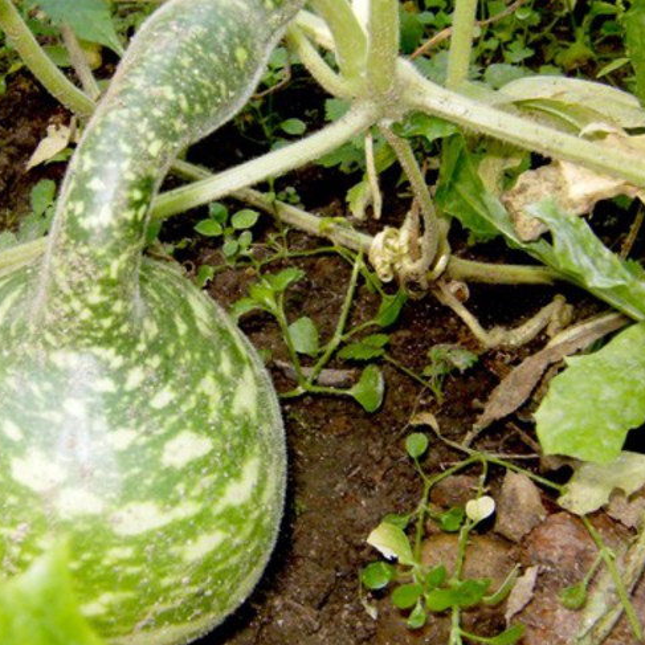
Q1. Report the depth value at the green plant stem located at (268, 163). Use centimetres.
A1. about 70.4 centimetres

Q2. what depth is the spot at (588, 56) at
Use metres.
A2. about 0.940 metres

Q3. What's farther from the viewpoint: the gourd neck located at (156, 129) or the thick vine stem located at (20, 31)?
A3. the thick vine stem

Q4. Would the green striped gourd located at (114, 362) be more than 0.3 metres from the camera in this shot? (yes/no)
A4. yes

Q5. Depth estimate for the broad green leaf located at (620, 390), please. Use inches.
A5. about 27.7 inches

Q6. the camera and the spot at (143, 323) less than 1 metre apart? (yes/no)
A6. yes

